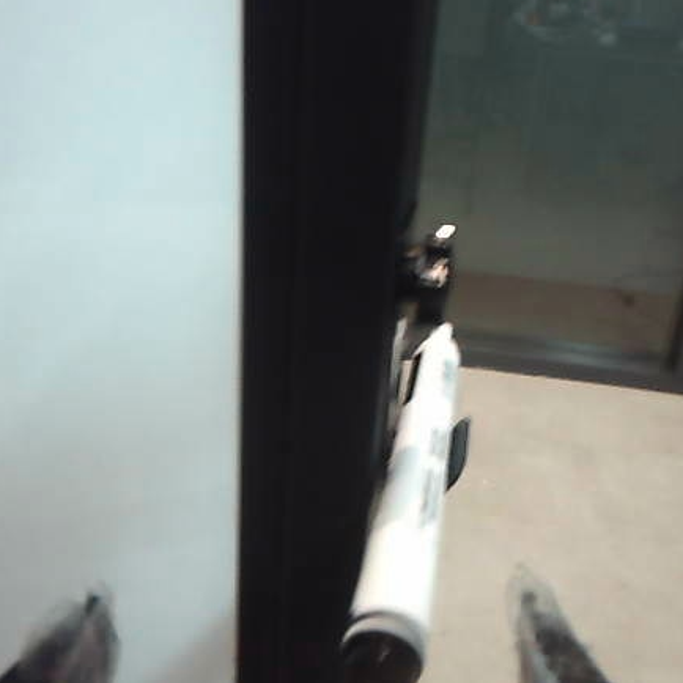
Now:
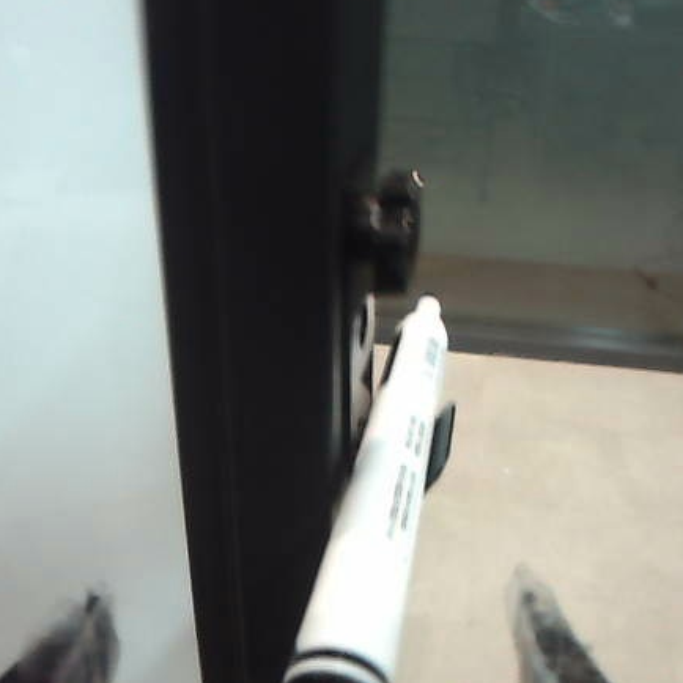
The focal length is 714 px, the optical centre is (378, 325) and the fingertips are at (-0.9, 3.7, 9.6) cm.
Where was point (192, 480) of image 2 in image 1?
[250, 475]
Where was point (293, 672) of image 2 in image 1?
[351, 632]
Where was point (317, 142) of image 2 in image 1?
[382, 209]
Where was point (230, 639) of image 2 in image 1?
[267, 622]
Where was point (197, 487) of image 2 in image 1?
[254, 481]
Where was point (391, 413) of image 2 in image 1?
[417, 424]
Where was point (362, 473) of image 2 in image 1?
[397, 475]
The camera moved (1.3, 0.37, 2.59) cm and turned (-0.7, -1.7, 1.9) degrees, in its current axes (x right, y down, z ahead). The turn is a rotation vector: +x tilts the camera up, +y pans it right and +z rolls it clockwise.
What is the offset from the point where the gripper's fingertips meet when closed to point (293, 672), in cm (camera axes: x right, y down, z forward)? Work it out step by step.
Same point in image 1: (351, 632)
Lens distortion: small
With the camera's turn undone = (351, 632) rotated by (0.7, 1.7, -1.9) degrees = (382, 622)
Disparity in x = 382 − 293 = 89 px
Pixels from centre = 382 − 378 = 4 px
Depth = (focal length × move right − pixels from centre × move ahead) / disparity = (714 × 1.3 − 4 × 2.59) / 89 = (928.2 − 10.36) / 89 = 917.84 / 89 = 10.3 cm
Right of the camera = (x − centre x) × depth / focal length = (293 − 378) × 10.3 / 714 = -1.2 cm
Down from the camera = (y − centre y) × depth / focal length = (672 − 325) × 10.3 / 714 = 5.0 cm
From the fingertips = (right, down, depth) − fingertips = (-1.2, 5.0, 10.3) − (-0.9, 3.7, 9.6) = (-0.3, 1.3, 0.7) cm
Would closing now pinch that exact spot? maybe
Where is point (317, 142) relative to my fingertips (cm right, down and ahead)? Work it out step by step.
Same point in image 1: (382, 209)
Lens distortion: small
With the camera's turn undone = (382, 209) rotated by (0.7, 1.7, -1.9) degrees = (399, 200)
Disparity in x = 399 − 317 = 82 px
Pixels from centre = 399 − 378 = 21 px
Depth = (focal length × move right − pixels from centre × move ahead) / disparity = (714 × 1.3 − 21 × 2.59) / 82 = (928.2 − 54.39) / 82 = 873.81 / 82 = 10.7 cm
Right of the camera = (x − centre x) × depth / focal length = (317 − 378) × 10.7 / 714 = -0.9 cm
Down from the camera = (y − centre y) × depth / focal length = (142 − 325) × 10.7 / 714 = -2.7 cm
From the fingertips = (right, down, depth) − fingertips = (-0.9, -2.7, 10.7) − (-0.9, 3.7, 9.6) = (0.0, -6.4, 1.1) cm
Would closing now pinch that exact spot? no
